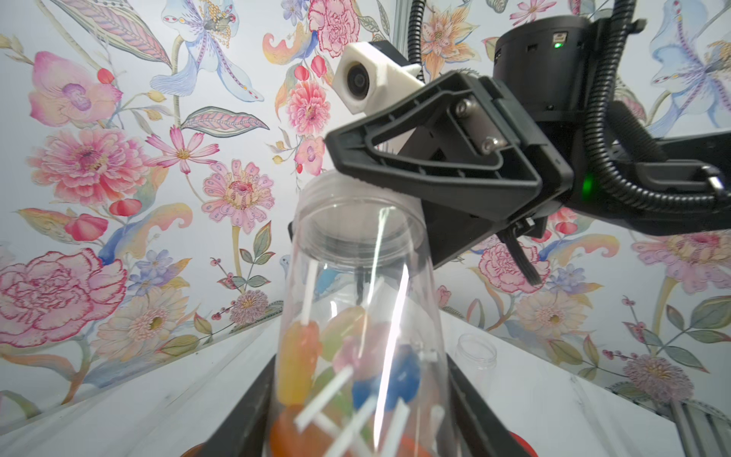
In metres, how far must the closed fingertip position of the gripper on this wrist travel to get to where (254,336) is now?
0.551

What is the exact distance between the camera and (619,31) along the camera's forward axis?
5.47 inches

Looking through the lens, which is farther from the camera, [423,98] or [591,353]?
[591,353]

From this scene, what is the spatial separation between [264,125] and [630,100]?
29.39 inches

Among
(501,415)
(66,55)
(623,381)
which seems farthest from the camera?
(623,381)

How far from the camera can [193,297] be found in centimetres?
51.6

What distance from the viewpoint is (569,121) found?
0.500 feet

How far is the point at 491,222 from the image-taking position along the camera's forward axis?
112mm

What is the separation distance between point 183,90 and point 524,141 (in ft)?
1.785

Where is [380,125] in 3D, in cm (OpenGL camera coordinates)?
(0.7, 3.4, -9.5)

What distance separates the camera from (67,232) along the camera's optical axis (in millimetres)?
373

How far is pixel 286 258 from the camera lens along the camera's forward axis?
0.674m

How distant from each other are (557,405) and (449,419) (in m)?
0.576

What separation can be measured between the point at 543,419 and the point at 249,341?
56.6 cm

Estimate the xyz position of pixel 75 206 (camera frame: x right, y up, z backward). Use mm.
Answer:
(-420, 23, -375)

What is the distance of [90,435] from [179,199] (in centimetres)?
33.7

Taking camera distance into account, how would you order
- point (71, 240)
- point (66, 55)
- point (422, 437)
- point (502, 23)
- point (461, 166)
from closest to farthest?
point (422, 437)
point (461, 166)
point (66, 55)
point (71, 240)
point (502, 23)

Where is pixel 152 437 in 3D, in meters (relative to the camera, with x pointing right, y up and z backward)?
(-0.290, -0.278, -0.354)

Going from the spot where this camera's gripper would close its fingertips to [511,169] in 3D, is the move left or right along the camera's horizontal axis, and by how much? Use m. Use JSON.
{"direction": "right", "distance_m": 0.056}

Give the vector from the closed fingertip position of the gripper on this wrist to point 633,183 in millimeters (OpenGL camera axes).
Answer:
(151, 71, -47)

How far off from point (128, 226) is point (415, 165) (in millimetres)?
524

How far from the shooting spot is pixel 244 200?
56.1 centimetres

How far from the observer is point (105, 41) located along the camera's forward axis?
0.370 m

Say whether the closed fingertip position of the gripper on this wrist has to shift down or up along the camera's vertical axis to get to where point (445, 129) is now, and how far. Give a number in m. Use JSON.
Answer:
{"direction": "up", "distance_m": 0.088}

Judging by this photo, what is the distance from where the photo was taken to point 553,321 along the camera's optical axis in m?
0.628

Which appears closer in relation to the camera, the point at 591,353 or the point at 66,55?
the point at 66,55
